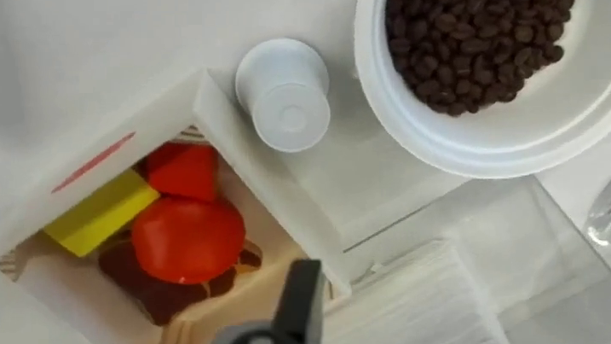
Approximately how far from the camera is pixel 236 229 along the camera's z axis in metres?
0.353

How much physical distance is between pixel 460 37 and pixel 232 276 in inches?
7.88

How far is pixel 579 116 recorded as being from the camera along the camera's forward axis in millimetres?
299

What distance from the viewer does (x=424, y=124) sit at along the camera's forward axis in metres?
0.309

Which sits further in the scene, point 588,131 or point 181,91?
point 181,91

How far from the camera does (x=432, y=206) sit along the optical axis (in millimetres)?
386

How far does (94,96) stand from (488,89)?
20.8cm

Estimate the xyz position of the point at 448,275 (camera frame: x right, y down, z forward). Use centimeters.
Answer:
(8.6, 6.2, 36.8)

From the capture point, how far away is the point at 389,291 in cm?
38.6

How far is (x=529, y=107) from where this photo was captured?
322 millimetres

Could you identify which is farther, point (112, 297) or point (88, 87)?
point (112, 297)

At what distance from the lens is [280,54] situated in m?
0.326

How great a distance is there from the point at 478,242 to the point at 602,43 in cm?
15.2

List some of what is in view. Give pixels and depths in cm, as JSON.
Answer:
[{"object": "cup", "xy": [287, 96], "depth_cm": 30.2}]

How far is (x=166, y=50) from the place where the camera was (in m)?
0.336

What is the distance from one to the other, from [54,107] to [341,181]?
0.524 feet

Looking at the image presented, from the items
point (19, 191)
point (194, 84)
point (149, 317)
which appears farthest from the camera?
point (149, 317)

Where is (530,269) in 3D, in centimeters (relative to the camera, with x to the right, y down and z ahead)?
(15.4, 6.6, 41.3)
